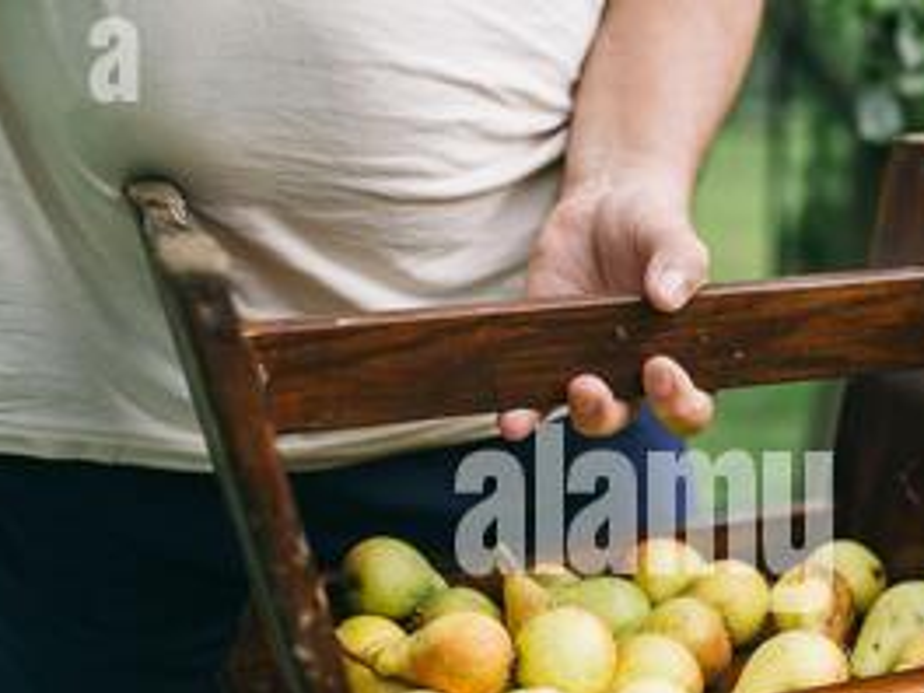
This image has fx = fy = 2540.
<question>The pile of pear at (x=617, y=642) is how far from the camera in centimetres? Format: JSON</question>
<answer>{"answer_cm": 141}</answer>
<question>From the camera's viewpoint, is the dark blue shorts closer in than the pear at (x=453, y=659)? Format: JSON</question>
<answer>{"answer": false}</answer>
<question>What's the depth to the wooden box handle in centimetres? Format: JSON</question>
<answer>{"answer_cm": 132}</answer>
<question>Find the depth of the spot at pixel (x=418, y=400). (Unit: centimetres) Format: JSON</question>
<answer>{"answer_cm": 128}</answer>
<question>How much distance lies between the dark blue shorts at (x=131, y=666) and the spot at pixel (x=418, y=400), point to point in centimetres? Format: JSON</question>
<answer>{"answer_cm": 41}</answer>
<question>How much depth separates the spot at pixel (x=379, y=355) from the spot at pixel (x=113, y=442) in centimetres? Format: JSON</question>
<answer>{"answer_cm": 25}</answer>
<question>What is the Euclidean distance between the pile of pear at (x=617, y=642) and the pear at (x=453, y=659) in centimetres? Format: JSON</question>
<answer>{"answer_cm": 11}</answer>
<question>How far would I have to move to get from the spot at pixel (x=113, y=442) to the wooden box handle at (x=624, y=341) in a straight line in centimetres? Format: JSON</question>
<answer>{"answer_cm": 36}</answer>
